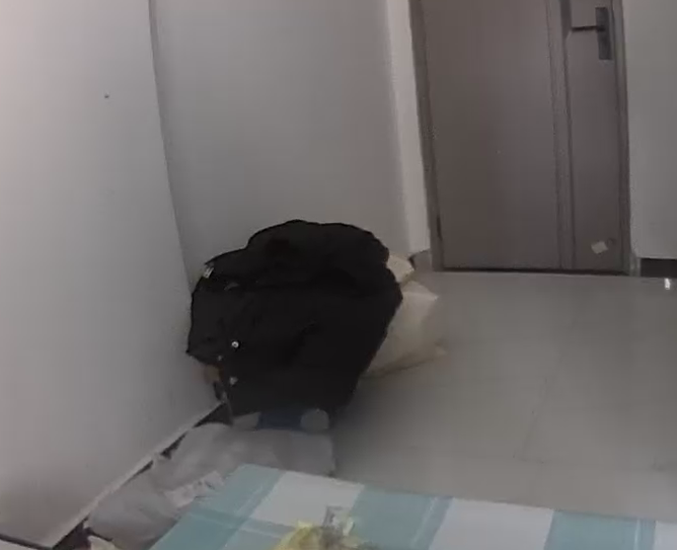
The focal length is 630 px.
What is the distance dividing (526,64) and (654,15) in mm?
548

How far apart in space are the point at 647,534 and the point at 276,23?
1758 mm

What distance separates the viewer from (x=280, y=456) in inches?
44.61

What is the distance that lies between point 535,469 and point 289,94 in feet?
4.26

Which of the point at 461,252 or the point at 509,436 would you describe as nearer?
the point at 509,436

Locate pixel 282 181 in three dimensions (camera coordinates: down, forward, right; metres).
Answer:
(-0.277, 1.835, -0.170)

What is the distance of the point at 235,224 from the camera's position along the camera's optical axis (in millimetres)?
1642

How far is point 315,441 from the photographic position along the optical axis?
47.96 inches

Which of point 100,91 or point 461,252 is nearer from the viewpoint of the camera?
point 100,91

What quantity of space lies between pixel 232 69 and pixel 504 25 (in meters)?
1.26

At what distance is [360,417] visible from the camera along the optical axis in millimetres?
1485

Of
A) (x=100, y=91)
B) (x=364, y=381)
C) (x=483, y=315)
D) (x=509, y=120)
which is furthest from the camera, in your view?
(x=509, y=120)

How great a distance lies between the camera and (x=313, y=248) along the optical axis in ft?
4.33

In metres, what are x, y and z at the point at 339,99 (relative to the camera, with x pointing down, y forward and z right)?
(-0.615, 2.136, -0.017)

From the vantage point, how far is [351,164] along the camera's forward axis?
2231 millimetres

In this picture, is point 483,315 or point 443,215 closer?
point 483,315

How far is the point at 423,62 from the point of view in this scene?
8.312 feet

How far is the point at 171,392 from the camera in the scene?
1374 mm

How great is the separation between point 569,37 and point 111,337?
197.1 cm

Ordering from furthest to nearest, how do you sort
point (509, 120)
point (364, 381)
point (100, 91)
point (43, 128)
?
point (509, 120), point (364, 381), point (100, 91), point (43, 128)

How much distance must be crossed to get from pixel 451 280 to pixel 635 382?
3.828 feet

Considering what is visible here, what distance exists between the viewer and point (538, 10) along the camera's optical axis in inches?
88.81

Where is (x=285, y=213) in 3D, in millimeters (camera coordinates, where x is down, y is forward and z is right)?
(-186, 1860, -161)
